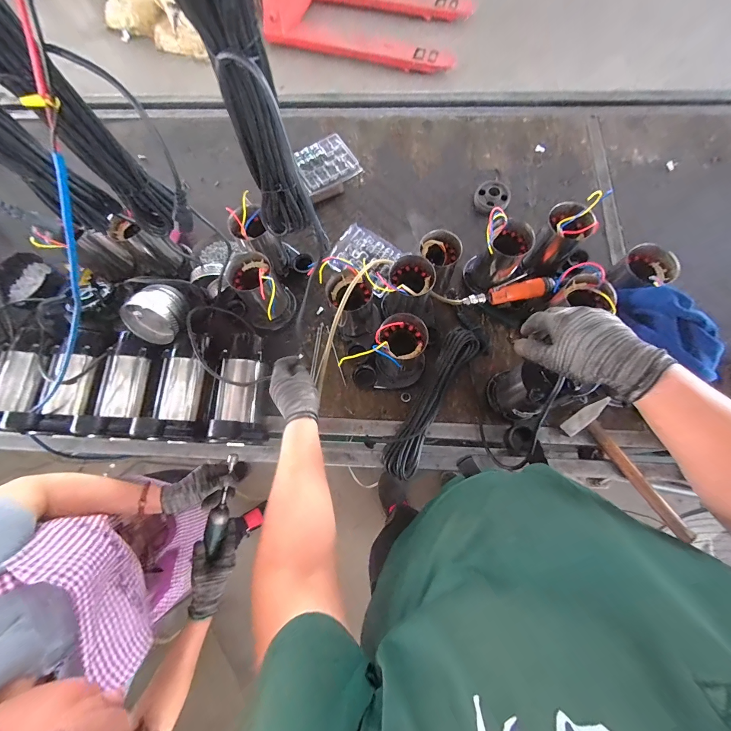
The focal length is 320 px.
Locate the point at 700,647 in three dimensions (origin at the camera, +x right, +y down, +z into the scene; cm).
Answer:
(20.1, 16.9, 19.1)

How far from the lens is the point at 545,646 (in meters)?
0.196

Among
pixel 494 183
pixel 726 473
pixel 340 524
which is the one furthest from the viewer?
pixel 340 524

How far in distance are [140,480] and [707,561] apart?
1163 mm

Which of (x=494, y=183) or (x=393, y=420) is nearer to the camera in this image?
(x=393, y=420)

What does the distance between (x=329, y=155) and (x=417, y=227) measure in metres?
0.339

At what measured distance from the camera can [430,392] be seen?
685mm

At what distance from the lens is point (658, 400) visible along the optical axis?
347mm

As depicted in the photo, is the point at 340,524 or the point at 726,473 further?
the point at 340,524

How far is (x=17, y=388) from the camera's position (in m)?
0.686

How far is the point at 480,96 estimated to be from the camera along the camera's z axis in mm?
941

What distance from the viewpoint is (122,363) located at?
2.219 ft

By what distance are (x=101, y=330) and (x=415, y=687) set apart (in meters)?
0.885

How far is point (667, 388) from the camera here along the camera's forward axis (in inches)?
13.47

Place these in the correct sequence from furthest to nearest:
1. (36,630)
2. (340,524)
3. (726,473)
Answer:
(340,524)
(36,630)
(726,473)

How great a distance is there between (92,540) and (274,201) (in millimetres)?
552

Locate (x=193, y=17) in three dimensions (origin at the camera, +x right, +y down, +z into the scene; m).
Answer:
(-0.126, -0.254, 0.232)

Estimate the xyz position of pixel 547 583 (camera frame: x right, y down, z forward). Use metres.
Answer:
(0.140, 0.167, 0.244)

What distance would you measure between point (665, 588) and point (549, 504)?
114mm

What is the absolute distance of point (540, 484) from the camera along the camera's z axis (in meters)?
0.398

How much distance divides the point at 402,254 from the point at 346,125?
476mm

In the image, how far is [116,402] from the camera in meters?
0.661

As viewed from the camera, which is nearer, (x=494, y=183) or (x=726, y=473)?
(x=726, y=473)
